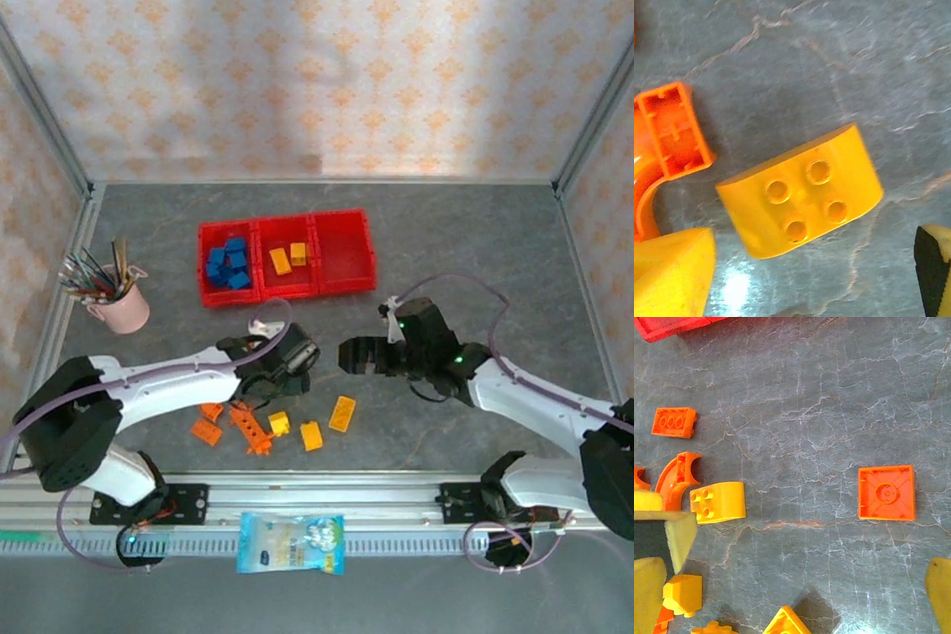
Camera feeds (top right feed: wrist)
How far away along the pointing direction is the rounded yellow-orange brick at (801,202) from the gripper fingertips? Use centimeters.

2.1 cm

